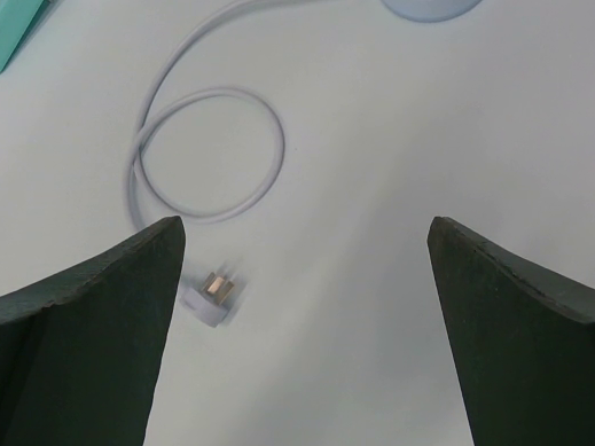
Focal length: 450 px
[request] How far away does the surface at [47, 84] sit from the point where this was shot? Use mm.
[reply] Somewhere near 500 mm.
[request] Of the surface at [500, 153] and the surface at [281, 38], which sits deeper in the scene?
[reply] Farther: the surface at [281, 38]
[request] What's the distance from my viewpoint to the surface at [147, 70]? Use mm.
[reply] I'd estimate 466 mm.
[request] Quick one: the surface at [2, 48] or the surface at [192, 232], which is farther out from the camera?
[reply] The surface at [2, 48] lies farther out.
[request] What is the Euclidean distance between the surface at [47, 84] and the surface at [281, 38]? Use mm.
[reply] I'd say 275 mm.
